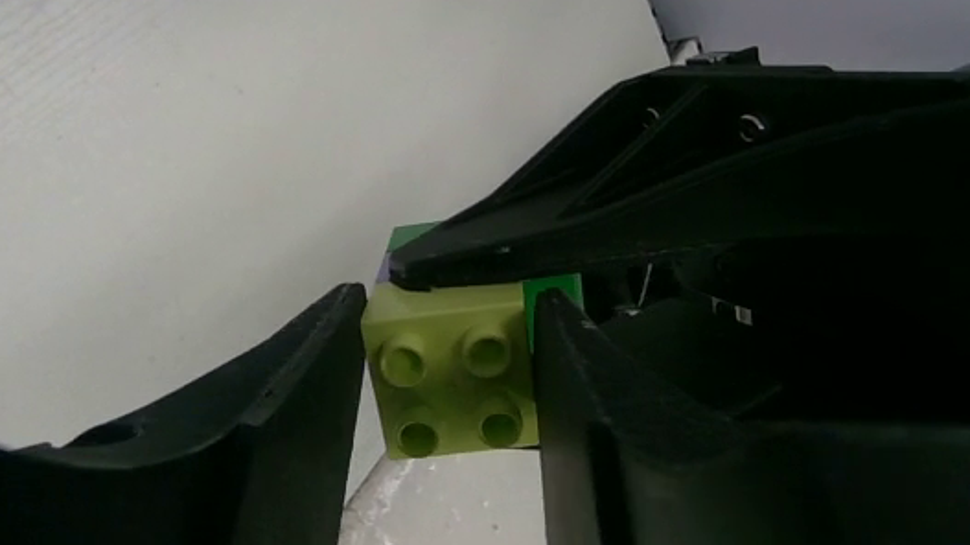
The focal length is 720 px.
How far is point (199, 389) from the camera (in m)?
0.090
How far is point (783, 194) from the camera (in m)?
0.123
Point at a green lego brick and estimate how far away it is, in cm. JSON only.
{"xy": [448, 350], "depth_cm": 13.3}
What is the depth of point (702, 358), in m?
0.164
